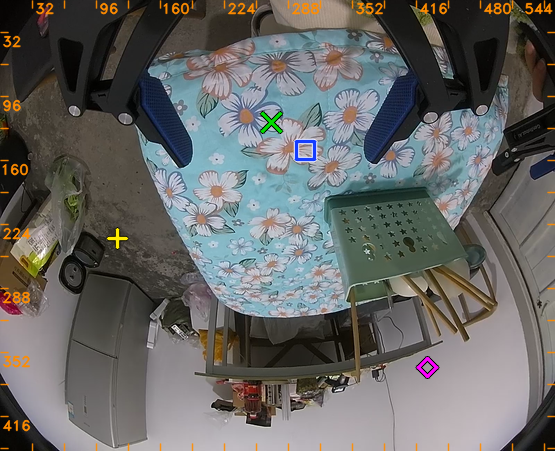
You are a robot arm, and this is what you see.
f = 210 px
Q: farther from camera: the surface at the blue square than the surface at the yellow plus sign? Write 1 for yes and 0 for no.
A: 0
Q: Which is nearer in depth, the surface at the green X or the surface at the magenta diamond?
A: The surface at the green X
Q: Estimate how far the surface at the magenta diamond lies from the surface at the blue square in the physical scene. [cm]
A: Approximately 205.8 cm
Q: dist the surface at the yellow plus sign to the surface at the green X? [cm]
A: Approximately 142.8 cm
